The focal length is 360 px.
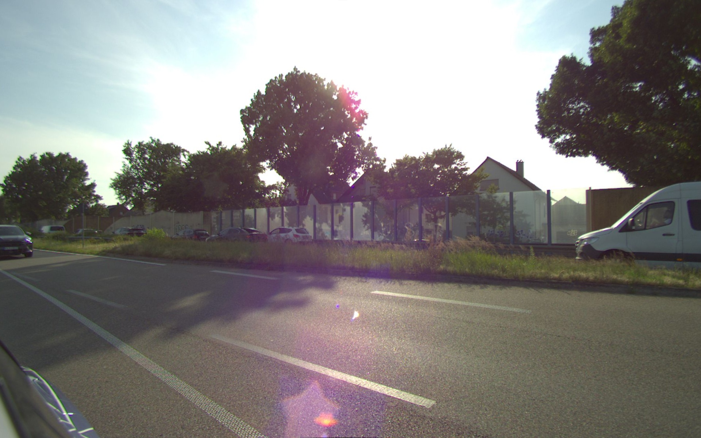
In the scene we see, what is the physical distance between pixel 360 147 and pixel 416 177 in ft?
33.2

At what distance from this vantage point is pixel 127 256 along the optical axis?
1593 centimetres

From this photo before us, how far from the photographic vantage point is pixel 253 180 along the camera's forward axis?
42186 mm

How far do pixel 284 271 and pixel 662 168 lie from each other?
1884cm

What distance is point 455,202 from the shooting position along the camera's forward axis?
90.0ft

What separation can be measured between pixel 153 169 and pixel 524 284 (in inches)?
2318

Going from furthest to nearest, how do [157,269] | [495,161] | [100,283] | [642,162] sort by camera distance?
1. [495,161]
2. [642,162]
3. [157,269]
4. [100,283]

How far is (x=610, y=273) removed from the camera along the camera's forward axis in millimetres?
7749

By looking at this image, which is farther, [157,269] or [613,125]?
[613,125]

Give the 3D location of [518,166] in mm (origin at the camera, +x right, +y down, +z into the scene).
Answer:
(23924, -6915, 50148)

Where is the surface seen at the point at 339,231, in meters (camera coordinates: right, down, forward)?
(-0.83, 2.04, 55.83)

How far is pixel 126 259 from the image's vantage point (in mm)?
15708

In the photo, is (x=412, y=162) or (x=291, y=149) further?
(x=291, y=149)

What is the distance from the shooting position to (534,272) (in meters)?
8.33

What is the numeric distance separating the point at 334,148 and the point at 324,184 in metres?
3.27

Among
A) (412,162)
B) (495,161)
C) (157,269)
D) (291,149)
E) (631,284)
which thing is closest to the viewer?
(631,284)

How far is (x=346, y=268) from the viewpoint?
10.3 meters

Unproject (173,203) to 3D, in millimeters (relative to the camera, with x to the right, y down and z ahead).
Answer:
(-22296, -1862, 47289)

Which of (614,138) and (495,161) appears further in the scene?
(495,161)

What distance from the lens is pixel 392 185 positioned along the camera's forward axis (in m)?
30.1

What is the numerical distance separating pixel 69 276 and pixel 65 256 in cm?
869

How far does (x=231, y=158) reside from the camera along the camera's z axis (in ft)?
143

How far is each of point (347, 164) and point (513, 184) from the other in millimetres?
20724
